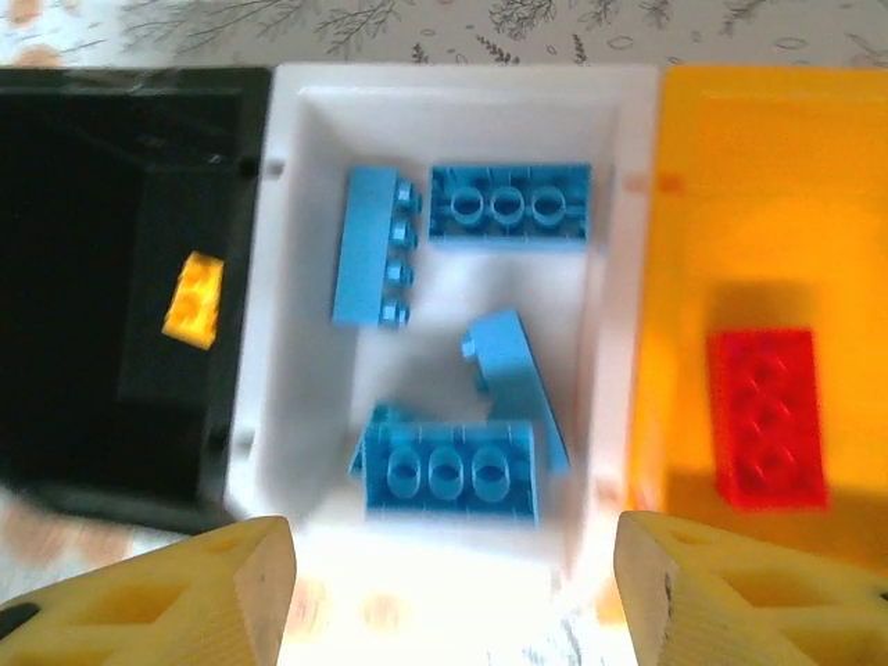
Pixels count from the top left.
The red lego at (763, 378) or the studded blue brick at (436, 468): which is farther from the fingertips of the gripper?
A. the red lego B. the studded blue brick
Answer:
A
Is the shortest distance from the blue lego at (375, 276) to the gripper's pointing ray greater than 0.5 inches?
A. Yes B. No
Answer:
A
